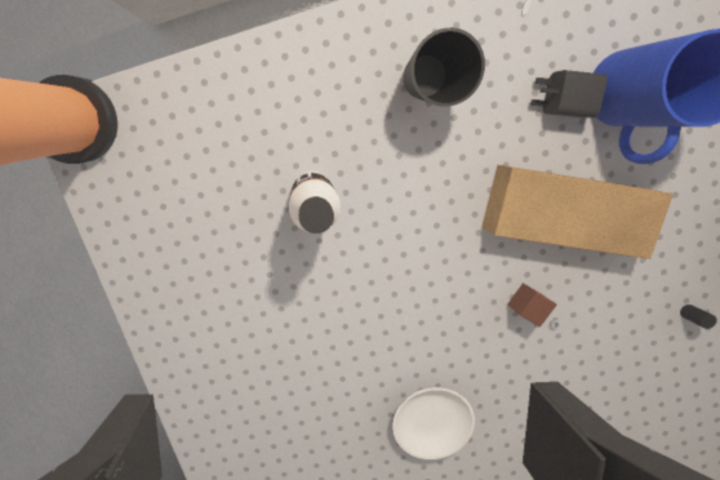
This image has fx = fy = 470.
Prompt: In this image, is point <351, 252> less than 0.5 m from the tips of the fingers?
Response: yes

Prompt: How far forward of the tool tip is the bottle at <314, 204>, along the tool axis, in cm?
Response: Close to 28.0 cm.

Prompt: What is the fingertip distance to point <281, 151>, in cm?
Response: It's 42.1 cm.

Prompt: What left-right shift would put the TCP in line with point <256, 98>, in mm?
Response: For point <256, 98>: 54 mm to the left.

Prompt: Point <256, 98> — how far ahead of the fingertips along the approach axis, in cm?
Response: Something like 41.8 cm.

